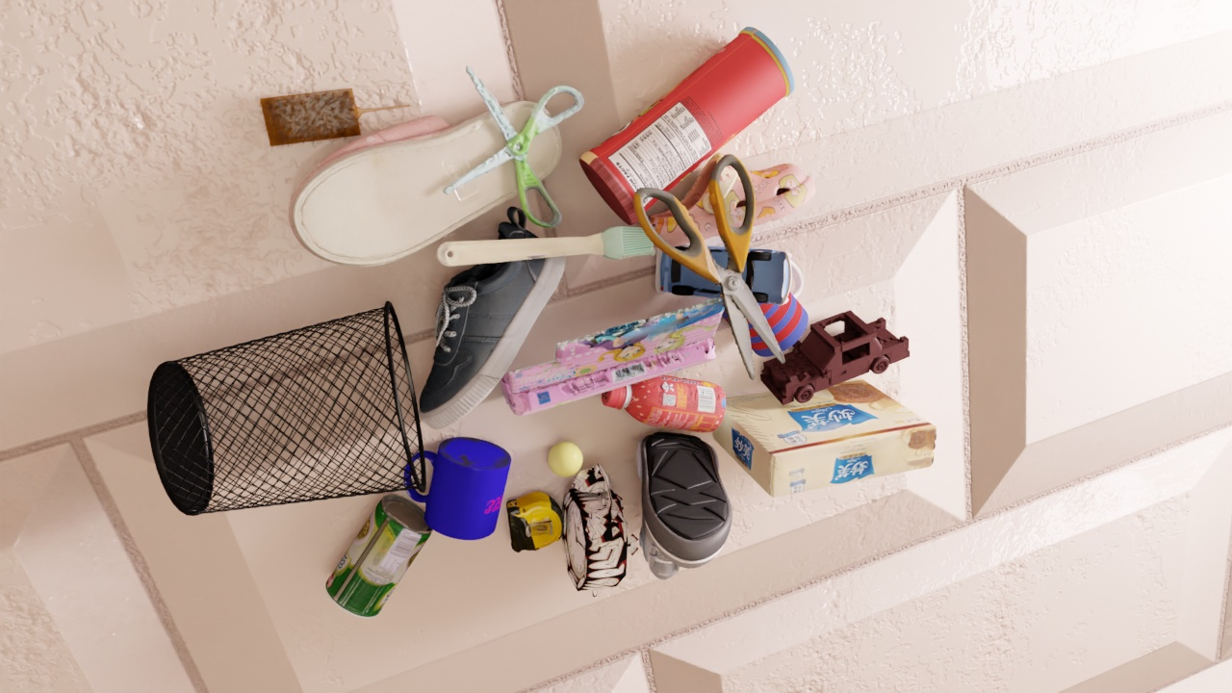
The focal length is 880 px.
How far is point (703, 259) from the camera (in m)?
0.85
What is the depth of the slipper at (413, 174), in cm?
84.4
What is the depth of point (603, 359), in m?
0.89
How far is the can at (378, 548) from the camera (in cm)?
95.9
